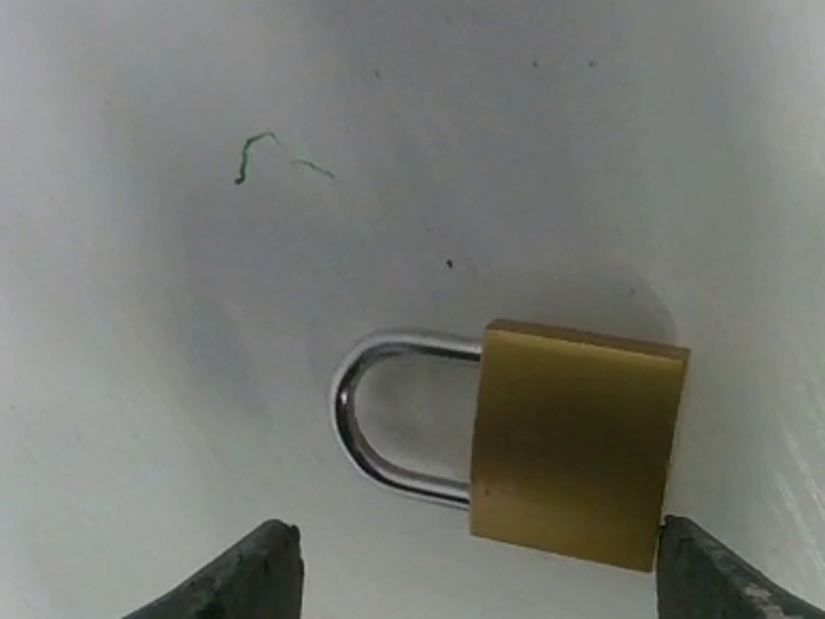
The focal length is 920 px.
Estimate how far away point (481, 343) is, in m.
0.152
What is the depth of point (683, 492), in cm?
15.2
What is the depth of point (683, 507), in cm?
15.3
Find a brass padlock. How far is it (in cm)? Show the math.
Pixel: (577, 400)
Edge pixels: (483, 534), (519, 322)
Size in pixels = √((519 - 483)² + (534 - 322)²) = 215 px
Real size ≈ 3.5 cm
Distance from the camera = focal length × real size / size in pixels = 920 × 3.5 / 215 = 15.0 cm
